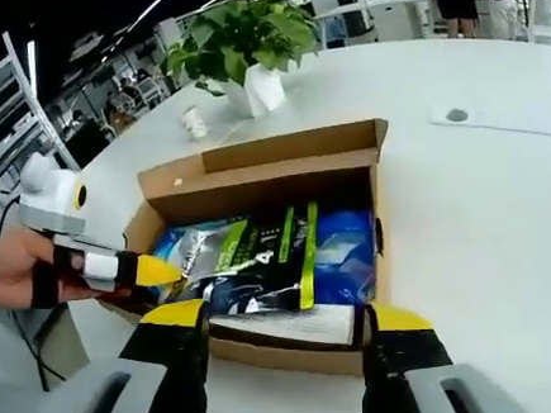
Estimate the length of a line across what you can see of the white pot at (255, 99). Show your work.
True span ≈ 13.9 cm
Edges: (233, 105), (280, 77)
Span in pixels = √((280 − 233)² + (105 − 77)²) = 55 px
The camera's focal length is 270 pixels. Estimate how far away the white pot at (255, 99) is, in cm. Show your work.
Depth = focal length × true span / span in pixels = 270 × 13.9 / 55 = 68.2 cm
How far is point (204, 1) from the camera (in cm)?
496.0
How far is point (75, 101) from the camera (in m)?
4.429
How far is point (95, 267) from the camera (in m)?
0.178
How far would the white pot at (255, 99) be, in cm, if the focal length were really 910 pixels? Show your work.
Depth = focal length × true span / span in pixels = 910 × 13.9 / 55 = 230.0 cm
